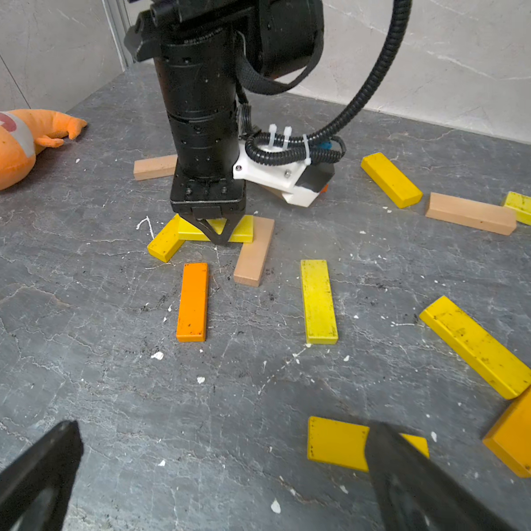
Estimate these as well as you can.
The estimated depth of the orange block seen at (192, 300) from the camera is 33 centimeters.
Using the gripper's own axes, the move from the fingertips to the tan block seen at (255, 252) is 3 centimeters right, 6 centimeters down and 26 centimeters forward.
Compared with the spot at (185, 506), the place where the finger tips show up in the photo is higher.
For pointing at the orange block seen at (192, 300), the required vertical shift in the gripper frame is down.
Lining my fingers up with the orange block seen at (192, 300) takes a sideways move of 4 centimeters left.
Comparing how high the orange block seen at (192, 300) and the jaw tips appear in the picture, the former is higher.
